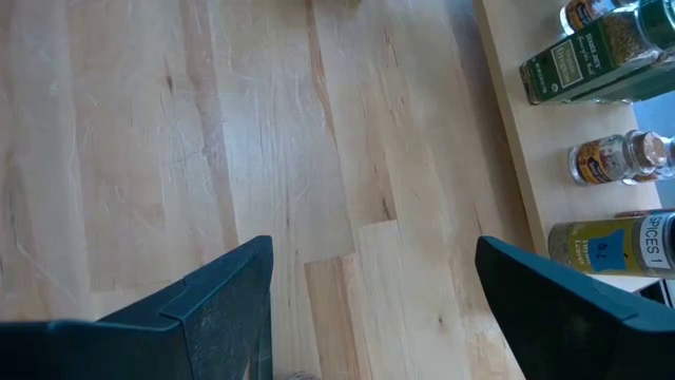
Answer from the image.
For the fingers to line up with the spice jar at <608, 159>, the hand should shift 220 millimeters right.
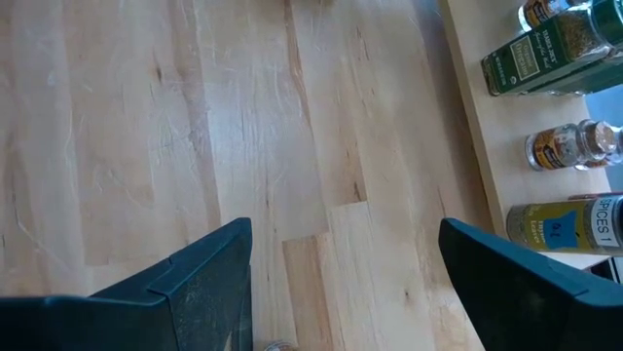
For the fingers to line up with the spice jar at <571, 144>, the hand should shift 225 millimeters right.
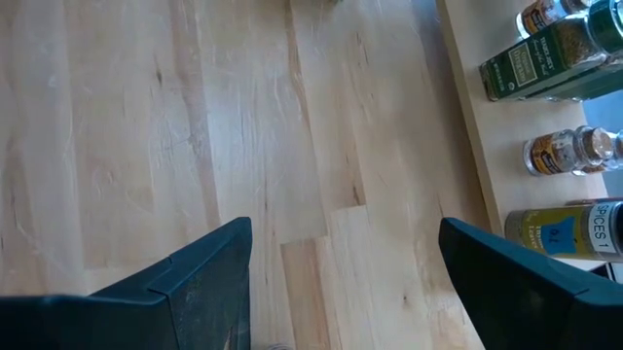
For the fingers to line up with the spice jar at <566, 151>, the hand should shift 223 millimeters right.
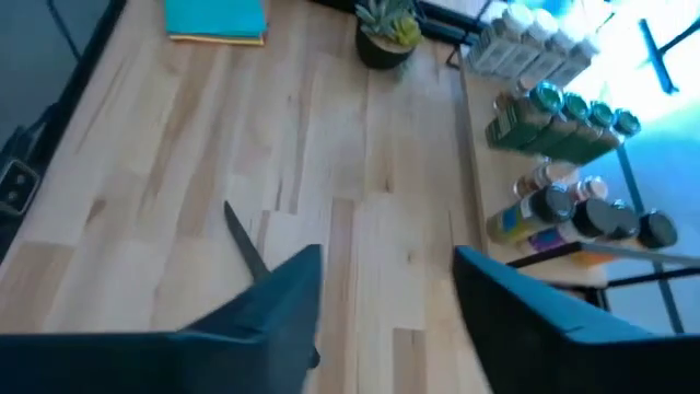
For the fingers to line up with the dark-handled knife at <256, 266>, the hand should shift 124 millimeters left.
